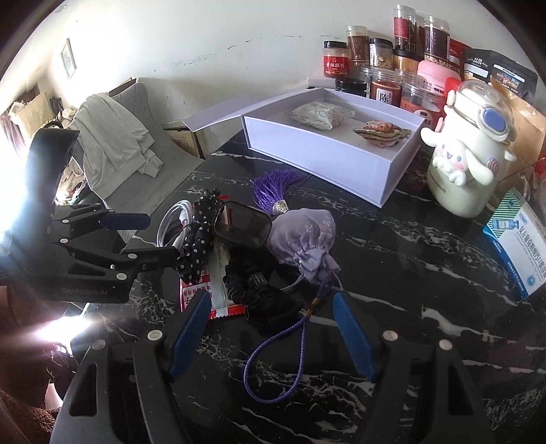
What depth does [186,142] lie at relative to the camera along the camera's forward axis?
875mm

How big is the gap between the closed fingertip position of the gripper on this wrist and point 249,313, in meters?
0.027

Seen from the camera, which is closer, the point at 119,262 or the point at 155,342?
the point at 155,342

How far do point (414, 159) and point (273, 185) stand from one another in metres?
0.241

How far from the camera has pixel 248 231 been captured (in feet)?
0.561

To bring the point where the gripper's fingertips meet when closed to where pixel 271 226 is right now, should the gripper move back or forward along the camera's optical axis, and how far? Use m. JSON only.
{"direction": "forward", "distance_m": 0.044}

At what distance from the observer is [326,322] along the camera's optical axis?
0.149 meters

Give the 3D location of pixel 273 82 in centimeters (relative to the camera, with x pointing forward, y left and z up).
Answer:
(54.4, -0.6, 49.5)

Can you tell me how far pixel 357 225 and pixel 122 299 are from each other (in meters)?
0.215

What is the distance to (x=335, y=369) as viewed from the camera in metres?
0.125

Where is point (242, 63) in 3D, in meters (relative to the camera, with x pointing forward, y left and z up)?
(0.519, 0.097, 0.575)

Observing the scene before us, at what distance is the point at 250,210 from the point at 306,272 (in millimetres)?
70

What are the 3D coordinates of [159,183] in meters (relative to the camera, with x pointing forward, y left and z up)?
(0.752, 0.458, 0.215)

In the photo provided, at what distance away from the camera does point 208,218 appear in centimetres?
18.9

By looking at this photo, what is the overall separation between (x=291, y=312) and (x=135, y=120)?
942 mm

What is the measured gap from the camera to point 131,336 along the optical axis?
15.2 cm

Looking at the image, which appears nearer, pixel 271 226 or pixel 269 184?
pixel 271 226

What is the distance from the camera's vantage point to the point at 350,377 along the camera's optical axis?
118 millimetres

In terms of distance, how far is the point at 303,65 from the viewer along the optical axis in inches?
18.17

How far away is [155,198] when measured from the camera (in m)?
0.712

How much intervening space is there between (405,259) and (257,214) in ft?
0.476

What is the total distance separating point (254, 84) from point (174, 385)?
0.776m

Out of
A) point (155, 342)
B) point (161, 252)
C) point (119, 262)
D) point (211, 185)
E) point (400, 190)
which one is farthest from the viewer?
point (211, 185)

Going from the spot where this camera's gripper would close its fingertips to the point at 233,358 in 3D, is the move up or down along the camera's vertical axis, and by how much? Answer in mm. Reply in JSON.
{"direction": "down", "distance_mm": 57}

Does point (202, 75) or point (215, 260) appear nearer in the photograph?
point (215, 260)

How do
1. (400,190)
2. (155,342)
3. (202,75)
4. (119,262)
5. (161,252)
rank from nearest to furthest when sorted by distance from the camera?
(155,342), (119,262), (161,252), (400,190), (202,75)

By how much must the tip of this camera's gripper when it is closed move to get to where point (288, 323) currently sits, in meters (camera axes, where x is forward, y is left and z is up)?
(0.023, -0.012, -0.031)
